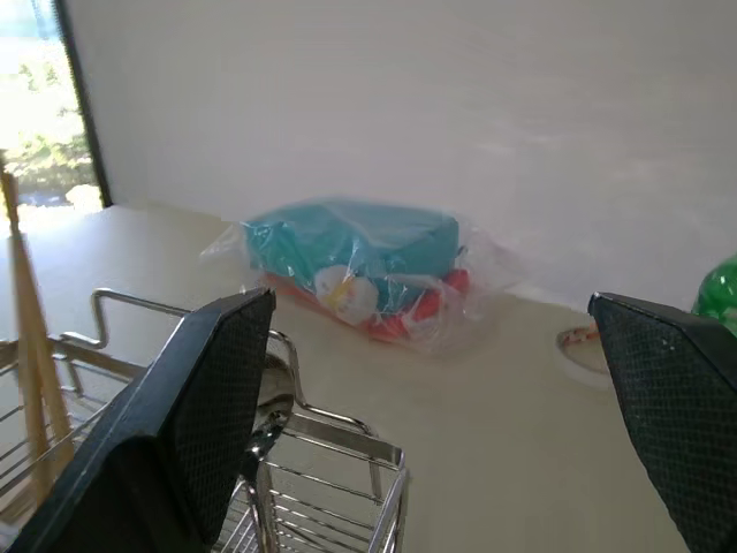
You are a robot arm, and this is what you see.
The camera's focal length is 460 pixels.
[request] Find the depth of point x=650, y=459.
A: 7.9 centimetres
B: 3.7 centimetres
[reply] A
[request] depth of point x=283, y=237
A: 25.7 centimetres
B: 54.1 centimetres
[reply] B
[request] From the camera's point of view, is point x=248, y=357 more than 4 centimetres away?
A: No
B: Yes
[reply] B
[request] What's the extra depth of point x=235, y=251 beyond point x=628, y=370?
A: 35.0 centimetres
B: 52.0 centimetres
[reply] B
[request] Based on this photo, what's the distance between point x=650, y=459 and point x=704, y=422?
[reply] 1.6 centimetres.
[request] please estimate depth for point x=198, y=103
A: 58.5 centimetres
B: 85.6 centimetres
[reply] B
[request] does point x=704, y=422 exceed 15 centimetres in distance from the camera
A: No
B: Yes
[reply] A
